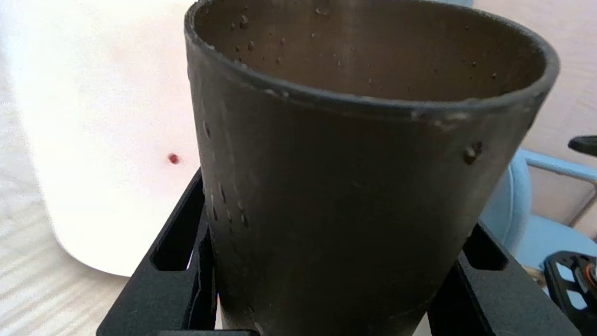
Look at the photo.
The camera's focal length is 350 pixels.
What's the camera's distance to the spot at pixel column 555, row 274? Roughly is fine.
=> 501 millimetres
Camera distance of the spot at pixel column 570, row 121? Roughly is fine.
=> 1135 millimetres
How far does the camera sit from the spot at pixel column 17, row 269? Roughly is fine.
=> 301 millimetres
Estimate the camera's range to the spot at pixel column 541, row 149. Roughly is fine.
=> 1189 millimetres
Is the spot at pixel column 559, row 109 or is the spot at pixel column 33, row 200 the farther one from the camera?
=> the spot at pixel column 559, row 109
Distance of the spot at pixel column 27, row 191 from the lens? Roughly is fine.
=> 386 millimetres
